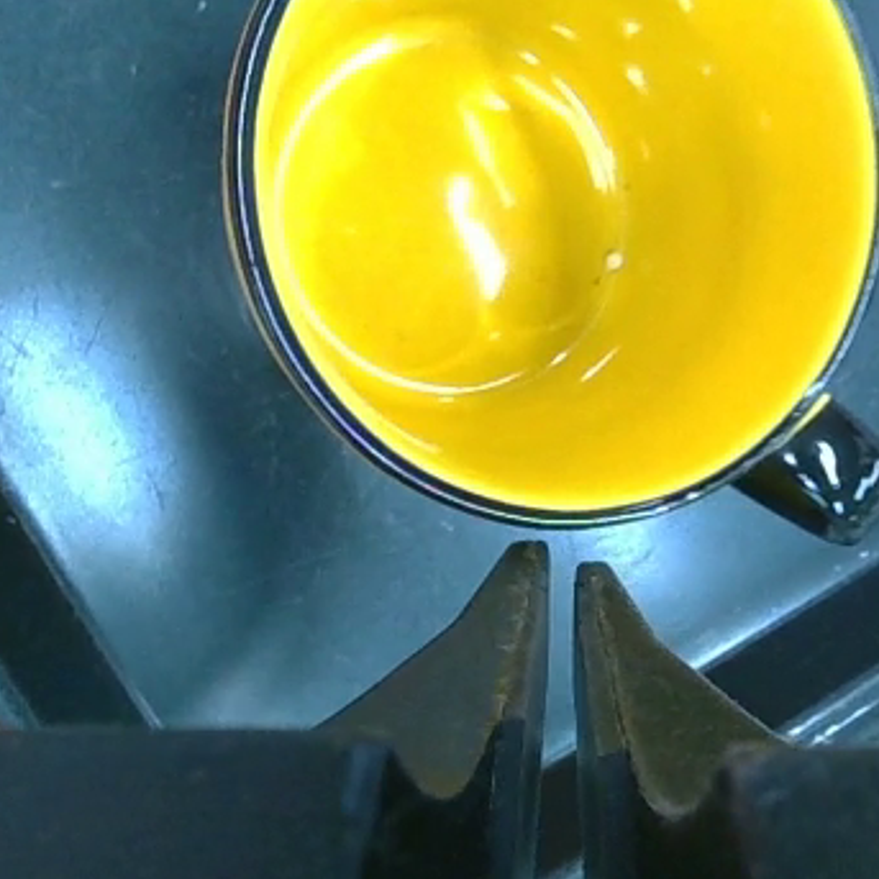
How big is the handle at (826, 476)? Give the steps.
Actual size ≈ 1.9 cm
Edges: (791, 519), (867, 428)
Size in pixels = √((867 − 791)² + (519 − 428)²) = 119 px
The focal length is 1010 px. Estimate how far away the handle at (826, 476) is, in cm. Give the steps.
Distance from the camera = focal length × actual size / size in pixels = 1010 × 1.9 / 119 = 16.1 cm
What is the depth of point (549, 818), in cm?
22.1
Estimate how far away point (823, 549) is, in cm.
24.6
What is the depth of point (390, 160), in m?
0.183
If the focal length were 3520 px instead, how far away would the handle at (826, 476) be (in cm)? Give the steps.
Distance from the camera = focal length × actual size / size in pixels = 3520 × 1.9 / 119 = 56.2 cm
